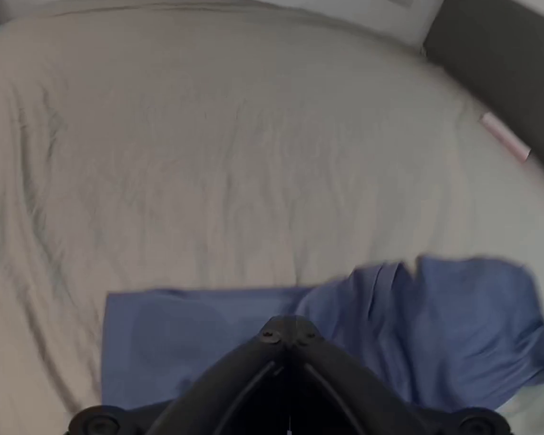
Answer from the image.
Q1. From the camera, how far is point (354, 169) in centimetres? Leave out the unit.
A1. 32.4

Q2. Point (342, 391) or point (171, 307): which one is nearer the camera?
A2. point (342, 391)

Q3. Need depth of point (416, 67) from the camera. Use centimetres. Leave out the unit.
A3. 76.3

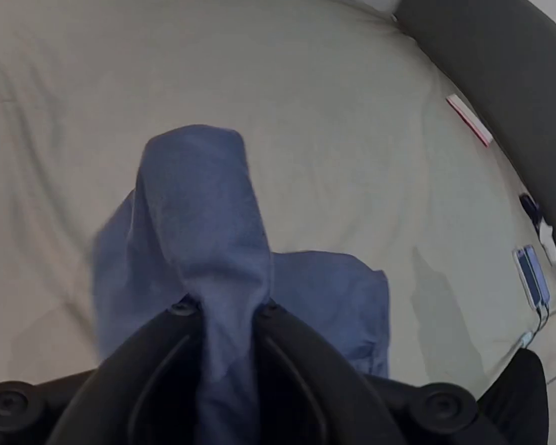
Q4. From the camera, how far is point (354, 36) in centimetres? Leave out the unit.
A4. 75.9

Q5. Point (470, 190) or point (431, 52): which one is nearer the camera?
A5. point (470, 190)

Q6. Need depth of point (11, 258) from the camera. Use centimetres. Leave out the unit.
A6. 18.8

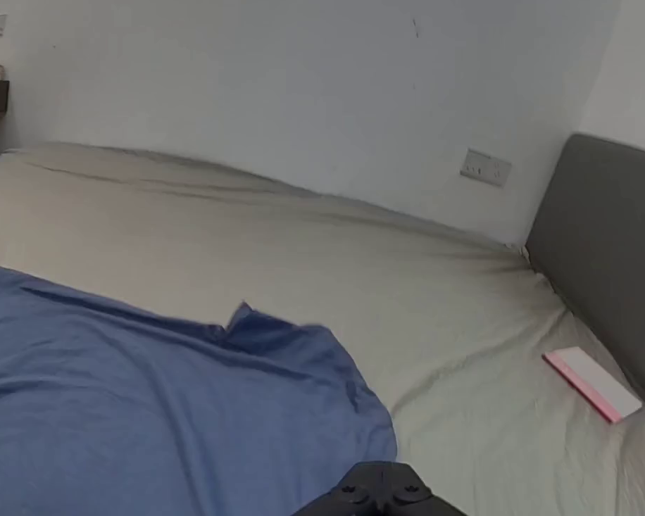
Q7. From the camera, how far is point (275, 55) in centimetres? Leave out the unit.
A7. 124.2

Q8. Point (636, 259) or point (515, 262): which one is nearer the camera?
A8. point (636, 259)

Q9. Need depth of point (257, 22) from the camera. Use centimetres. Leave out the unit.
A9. 120.2

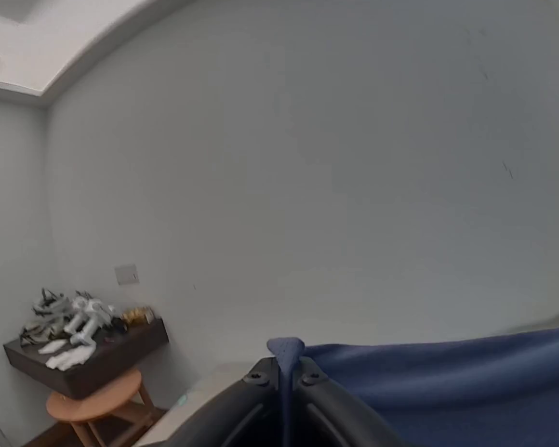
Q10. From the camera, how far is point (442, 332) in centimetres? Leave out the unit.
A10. 86.8

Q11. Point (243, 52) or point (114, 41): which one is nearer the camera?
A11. point (243, 52)

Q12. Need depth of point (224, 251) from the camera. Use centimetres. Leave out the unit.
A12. 109.9

